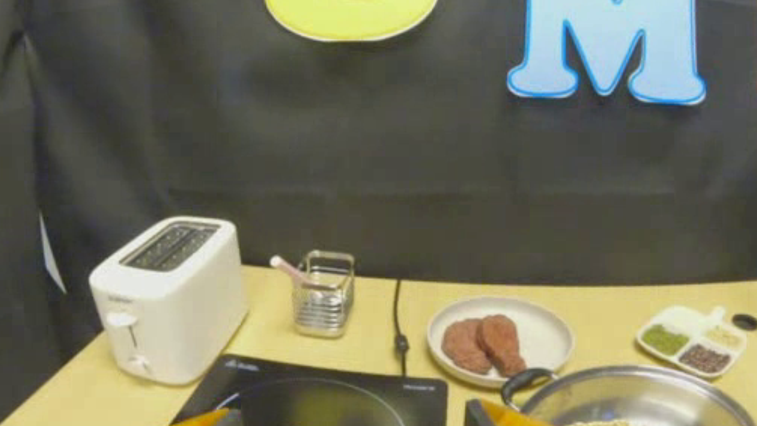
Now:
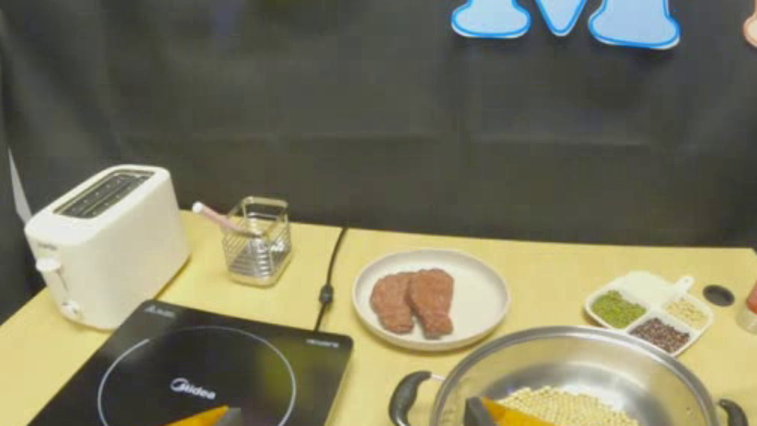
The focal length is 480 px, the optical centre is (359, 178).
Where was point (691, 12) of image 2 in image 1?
[715, 70]
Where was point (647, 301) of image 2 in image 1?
[689, 331]
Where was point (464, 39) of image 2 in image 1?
[518, 99]
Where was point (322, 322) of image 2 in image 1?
[407, 369]
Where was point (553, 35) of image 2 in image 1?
[597, 94]
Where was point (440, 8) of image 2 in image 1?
[496, 67]
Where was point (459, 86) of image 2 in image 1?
[513, 142]
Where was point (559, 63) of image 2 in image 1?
[602, 120]
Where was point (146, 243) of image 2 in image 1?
[218, 297]
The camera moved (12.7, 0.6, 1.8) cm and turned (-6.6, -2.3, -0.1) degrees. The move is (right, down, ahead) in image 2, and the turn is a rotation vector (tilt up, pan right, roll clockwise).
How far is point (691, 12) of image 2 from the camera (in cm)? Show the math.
In image 1: (715, 70)
Lens distortion: too large to triangulate
Depth by eye ≈ 56.7 cm
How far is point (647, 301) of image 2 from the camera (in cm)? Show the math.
In image 1: (689, 331)
Lens distortion: too large to triangulate
Depth by eye ≈ 59.2 cm
